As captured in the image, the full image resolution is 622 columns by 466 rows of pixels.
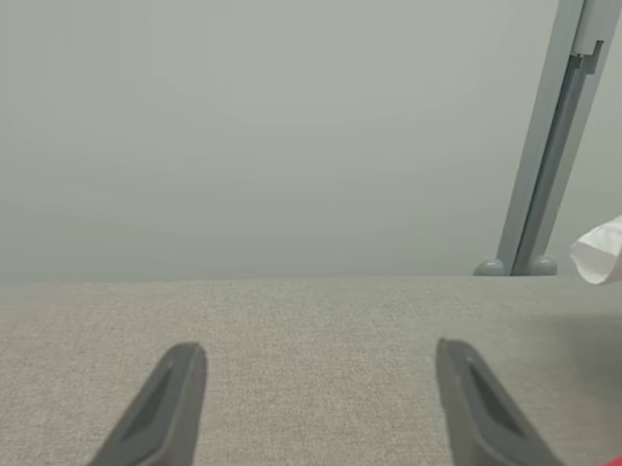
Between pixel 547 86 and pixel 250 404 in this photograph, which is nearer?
pixel 250 404

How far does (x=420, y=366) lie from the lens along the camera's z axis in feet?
0.995

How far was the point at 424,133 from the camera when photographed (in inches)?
25.82

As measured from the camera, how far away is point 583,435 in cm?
25.3

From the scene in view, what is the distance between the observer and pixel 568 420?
0.264m

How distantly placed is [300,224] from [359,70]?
0.584 ft

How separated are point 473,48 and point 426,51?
0.168 ft

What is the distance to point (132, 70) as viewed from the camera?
1.930ft

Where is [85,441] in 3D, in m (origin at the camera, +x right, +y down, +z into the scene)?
(-0.098, 0.091, 0.244)

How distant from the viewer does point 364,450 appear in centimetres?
24.2

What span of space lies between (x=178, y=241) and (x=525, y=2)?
442 millimetres

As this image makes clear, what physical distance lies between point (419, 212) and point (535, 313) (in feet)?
1.103

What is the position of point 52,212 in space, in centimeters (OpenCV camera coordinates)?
(-27.4, -2.0, 63.3)

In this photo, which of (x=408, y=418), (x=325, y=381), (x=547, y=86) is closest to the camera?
(x=408, y=418)

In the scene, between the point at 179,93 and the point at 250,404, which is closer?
the point at 250,404

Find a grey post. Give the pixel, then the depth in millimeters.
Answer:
(567, 67), 657 millimeters

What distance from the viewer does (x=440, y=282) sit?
1.366ft

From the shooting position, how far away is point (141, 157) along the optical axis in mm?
622
